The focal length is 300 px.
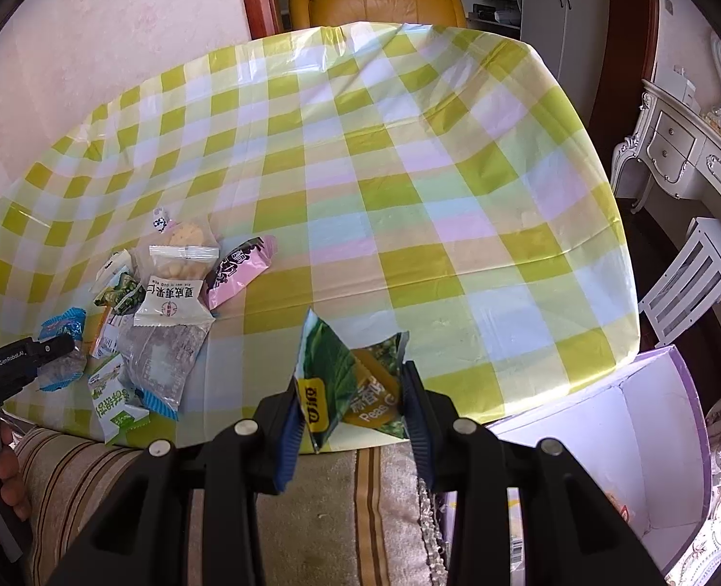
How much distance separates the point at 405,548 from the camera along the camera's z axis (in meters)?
0.113

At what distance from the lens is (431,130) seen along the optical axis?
0.341 m

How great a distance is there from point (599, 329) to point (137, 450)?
390mm

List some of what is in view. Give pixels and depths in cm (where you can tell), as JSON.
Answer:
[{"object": "pink packet", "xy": [240, 275], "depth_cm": 23.0}, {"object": "striped cushion", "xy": [338, 511], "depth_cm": 12.6}, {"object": "green pea packet", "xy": [351, 381], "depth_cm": 10.2}, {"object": "lilac box", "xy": [648, 444]}]

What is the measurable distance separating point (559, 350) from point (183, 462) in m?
0.234

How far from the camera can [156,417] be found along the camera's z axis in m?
0.175

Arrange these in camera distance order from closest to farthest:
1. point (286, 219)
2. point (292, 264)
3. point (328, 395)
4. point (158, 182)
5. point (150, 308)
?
point (328, 395) → point (150, 308) → point (292, 264) → point (286, 219) → point (158, 182)

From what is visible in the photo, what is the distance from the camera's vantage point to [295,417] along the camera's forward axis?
3.52 inches

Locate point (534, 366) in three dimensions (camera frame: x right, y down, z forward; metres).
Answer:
(0.124, 0.052, 0.180)

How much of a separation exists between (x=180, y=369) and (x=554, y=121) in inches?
15.71

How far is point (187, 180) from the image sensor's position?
37.2cm

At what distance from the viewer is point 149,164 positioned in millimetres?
417

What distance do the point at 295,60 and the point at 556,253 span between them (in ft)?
1.796

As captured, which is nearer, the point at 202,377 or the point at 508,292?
the point at 202,377

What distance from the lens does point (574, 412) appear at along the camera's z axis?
273 mm

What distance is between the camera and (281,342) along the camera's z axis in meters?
0.209

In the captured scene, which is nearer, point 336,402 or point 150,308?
point 336,402

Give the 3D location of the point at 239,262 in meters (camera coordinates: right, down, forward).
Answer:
(-0.097, -0.025, 0.224)
